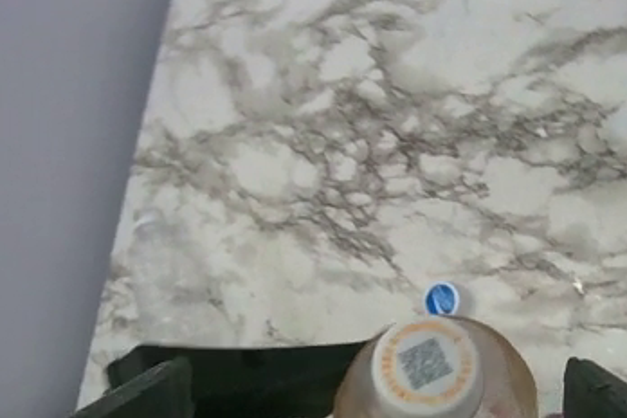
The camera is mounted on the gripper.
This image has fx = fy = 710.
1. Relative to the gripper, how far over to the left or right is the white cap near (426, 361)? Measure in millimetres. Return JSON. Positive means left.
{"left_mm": -12}
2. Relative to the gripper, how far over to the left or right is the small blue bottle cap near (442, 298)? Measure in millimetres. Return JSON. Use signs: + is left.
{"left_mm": -36}
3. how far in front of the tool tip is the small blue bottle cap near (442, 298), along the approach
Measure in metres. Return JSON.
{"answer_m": 0.237}
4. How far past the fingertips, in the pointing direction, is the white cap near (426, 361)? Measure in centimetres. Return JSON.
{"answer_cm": 2.6}
